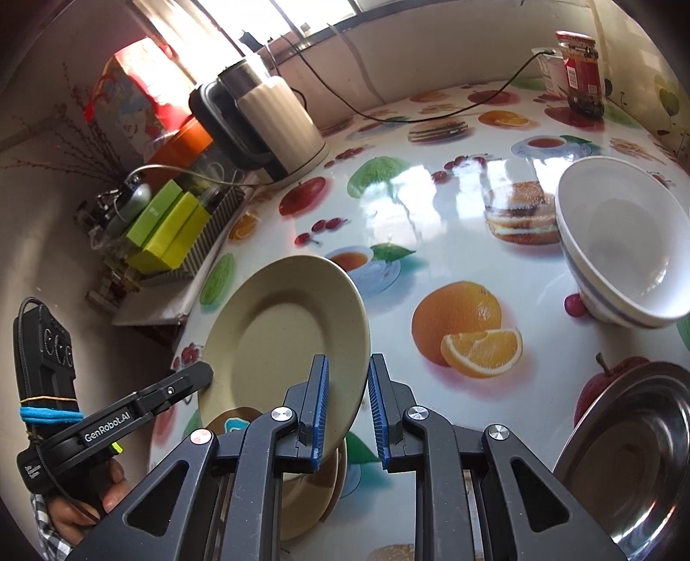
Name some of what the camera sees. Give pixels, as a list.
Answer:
- white bowl (621, 242)

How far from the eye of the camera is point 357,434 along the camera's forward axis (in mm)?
162

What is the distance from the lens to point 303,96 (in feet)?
1.501

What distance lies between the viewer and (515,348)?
0.140 meters

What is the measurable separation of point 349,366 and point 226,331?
111 millimetres

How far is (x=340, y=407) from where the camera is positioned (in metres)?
0.111

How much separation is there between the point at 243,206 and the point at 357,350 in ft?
1.686

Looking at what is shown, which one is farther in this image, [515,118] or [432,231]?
[515,118]

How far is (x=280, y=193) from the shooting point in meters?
0.424

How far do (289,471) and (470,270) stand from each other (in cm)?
17.9

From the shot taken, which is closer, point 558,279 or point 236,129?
point 558,279

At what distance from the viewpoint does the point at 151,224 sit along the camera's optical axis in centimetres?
40.1

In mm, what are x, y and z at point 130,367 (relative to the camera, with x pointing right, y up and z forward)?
(-859, -296, 779)

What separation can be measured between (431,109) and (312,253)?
35.0cm

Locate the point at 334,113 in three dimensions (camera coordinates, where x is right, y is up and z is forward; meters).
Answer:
(-0.022, 0.414, 0.510)

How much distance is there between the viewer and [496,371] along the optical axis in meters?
0.140

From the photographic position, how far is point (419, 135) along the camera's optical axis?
1.072 ft

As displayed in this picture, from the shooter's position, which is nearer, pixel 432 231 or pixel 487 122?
pixel 432 231
